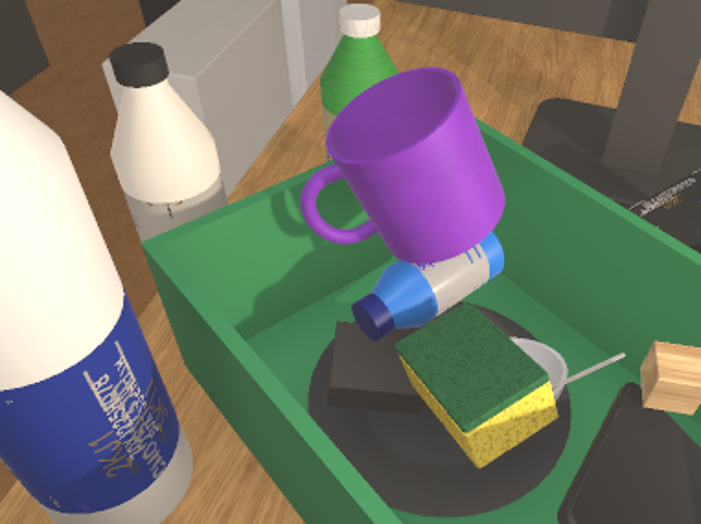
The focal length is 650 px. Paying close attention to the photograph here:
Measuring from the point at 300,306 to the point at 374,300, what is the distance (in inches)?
4.16

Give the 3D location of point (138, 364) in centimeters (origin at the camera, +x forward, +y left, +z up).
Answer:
(33.3, 10.5, -5.2)

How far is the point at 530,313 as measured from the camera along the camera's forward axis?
1.653 ft

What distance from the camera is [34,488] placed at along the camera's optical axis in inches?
13.62

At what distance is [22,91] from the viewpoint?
258.6 centimetres

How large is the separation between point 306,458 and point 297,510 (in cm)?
9.9

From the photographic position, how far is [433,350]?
1.254ft

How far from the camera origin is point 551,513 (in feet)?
1.253

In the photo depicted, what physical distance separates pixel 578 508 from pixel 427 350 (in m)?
0.149

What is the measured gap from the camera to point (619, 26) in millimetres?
577

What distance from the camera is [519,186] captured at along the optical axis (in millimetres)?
475

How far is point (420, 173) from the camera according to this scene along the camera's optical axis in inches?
14.71

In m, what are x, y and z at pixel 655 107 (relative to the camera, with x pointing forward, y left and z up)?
(0.581, -0.282, 0.142)
